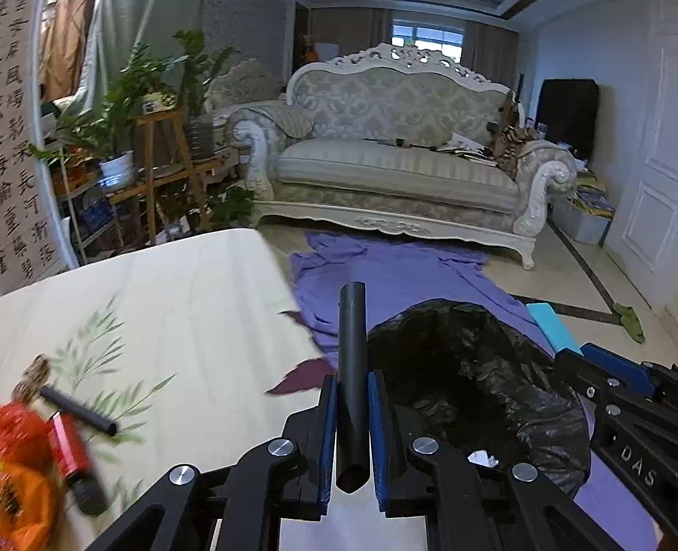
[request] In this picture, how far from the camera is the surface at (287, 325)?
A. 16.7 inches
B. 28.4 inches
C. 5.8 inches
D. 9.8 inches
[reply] D.
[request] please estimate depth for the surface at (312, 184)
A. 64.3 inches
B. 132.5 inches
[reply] A.
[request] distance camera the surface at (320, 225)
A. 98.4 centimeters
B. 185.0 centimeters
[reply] B.
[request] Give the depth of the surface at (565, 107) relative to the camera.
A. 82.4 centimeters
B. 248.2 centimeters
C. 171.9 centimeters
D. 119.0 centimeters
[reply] B.
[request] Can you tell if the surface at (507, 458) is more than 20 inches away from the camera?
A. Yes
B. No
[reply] B.
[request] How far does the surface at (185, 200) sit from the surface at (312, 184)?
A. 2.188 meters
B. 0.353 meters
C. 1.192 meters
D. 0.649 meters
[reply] D.
